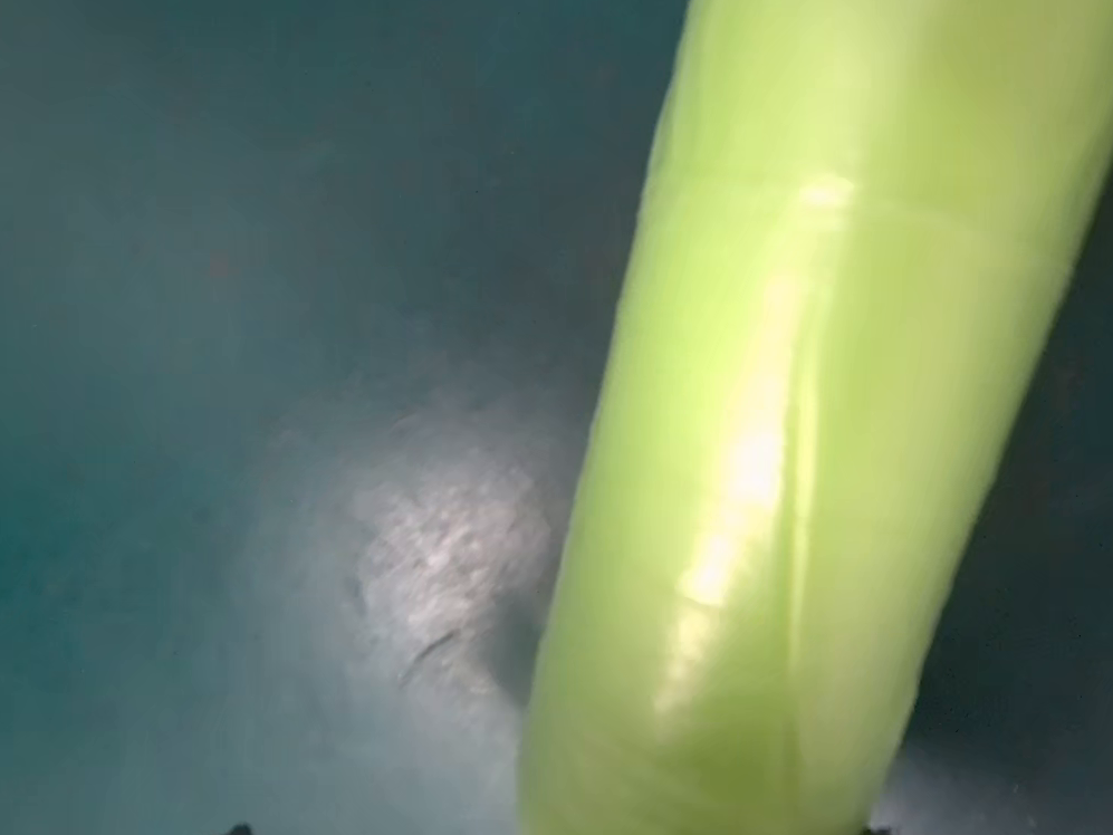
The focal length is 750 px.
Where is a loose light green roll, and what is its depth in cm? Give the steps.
Location: (834, 383)
Endpoints: (627, 273), (1018, 411)
Apparent size = √((1018 - 627)² + (411 - 273)²) = 415 px
True size ≈ 4.5 cm
Distance = focal length · true size / apparent size = 750 · 4.5 / 415 = 8.1 cm
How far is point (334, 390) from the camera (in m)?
0.144
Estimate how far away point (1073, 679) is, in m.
0.115
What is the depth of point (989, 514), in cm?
11.6
